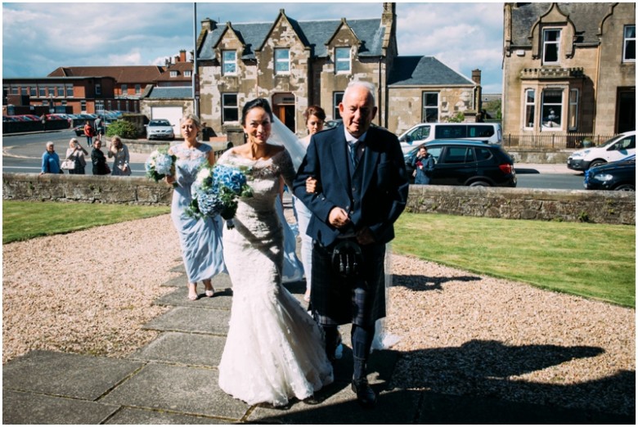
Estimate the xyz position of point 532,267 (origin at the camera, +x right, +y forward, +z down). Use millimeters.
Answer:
(3392, 9125, 853)

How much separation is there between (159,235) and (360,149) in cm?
801

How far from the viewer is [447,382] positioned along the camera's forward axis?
16.0 feet

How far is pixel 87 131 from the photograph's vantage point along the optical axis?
3744 cm

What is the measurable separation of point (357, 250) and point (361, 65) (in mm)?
36588

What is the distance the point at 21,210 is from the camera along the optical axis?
1493cm

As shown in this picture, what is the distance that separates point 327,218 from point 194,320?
9.08ft

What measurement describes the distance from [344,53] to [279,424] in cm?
3771

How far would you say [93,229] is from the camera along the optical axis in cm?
1235

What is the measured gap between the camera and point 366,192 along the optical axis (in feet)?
14.4

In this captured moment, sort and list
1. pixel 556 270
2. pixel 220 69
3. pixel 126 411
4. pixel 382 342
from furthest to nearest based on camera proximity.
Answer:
pixel 220 69
pixel 556 270
pixel 382 342
pixel 126 411

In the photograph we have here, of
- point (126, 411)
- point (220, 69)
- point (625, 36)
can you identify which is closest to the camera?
point (126, 411)

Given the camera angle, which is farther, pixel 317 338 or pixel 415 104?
pixel 415 104

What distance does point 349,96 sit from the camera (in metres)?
4.33

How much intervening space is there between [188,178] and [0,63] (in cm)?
270

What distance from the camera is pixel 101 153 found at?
53.7 ft

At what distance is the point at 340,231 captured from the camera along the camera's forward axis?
4.39m

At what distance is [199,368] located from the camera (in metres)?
5.12

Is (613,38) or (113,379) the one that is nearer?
(113,379)

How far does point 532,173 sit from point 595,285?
18590mm

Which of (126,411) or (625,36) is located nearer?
(126,411)

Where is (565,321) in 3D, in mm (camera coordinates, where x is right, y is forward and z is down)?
(2800, 6508, 1221)

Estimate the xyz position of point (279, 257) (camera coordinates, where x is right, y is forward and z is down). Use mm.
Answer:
(-339, 4902, 374)
